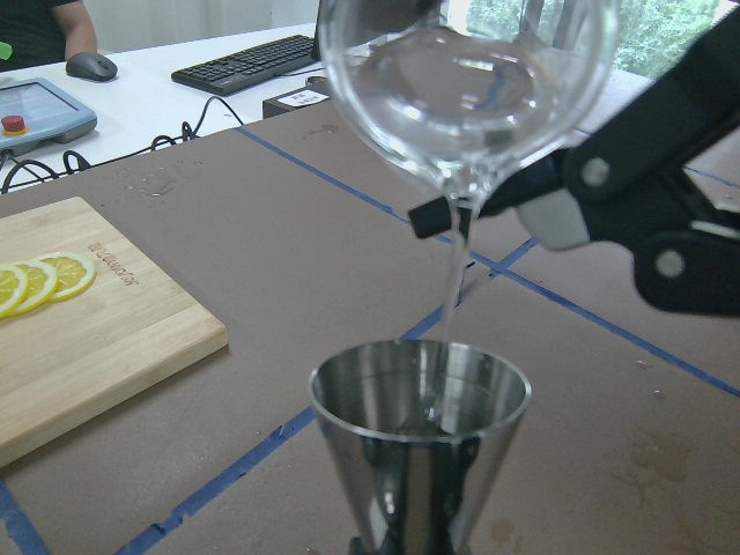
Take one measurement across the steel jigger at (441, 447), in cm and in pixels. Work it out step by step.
Real size ≈ 3.9 cm
Endpoints: (328, 447), (507, 447)
Apparent size = 507 - 328 = 179 px
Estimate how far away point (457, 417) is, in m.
0.142
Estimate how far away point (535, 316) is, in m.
0.448
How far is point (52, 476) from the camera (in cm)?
29.9
